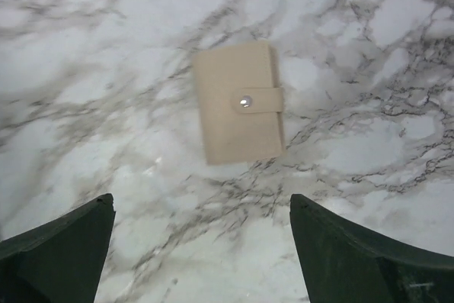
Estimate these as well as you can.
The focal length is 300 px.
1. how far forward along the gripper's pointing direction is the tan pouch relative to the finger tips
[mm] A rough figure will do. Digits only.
136
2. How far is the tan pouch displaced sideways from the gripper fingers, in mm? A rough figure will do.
right 30
